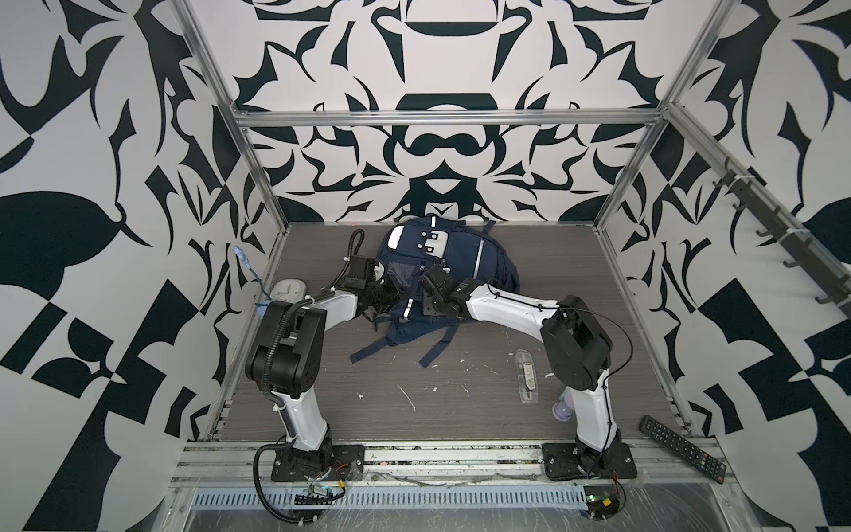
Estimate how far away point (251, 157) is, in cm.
103.6
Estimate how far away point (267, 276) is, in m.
1.151
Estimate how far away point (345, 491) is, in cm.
70.9
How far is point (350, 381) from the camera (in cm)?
87.9
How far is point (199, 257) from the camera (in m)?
0.845
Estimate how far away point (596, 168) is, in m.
1.124
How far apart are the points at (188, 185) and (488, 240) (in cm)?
83.1
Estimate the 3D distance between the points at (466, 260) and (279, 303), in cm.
61.7
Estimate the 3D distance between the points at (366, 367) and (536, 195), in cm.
82.1
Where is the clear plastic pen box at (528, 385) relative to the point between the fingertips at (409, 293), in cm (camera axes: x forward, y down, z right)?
-11.9, 22.4, 30.8
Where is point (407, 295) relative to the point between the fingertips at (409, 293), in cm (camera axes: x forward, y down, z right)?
-2.1, 0.3, -0.3
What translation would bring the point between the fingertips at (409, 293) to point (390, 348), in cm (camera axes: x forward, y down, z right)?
-4.6, 14.9, -5.0
